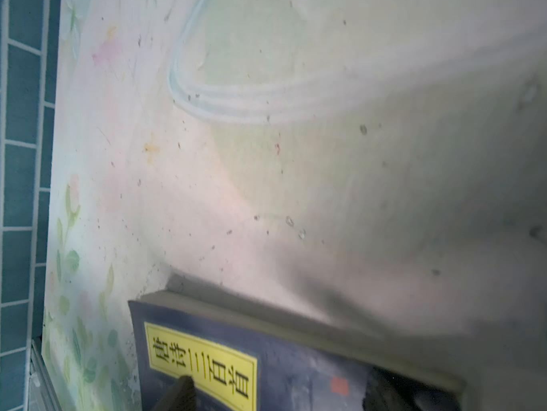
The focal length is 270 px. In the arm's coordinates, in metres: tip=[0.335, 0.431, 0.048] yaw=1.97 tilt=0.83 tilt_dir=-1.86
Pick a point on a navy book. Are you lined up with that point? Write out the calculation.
Navy book: at (300, 382)
Where the gripper would land if it went straight down: (300, 368)
Error right in the image: about -0.001 m
Error up in the image: about -0.006 m
Image right, in the arm's axes = (cos(yaw), sin(yaw)) = (cos(1.97), sin(1.97)) = (-0.389, 0.921)
Image up, in the arm's axes = (-sin(yaw), cos(yaw)) = (-0.921, -0.389)
Move = error right * image right + error up * image up = -0.001 * (-0.389, 0.921) + (-0.006) * (-0.921, -0.389) = (0.006, 0.001) m
Goal = tip + move = (0.335, 0.431) + (0.006, 0.001) = (0.341, 0.432) m
Length of the move = sqrt(0.006^2 + 0.001^2) = 0.006 m
Lined up (within 0.02 m)? 0.006 < 0.02, so yes
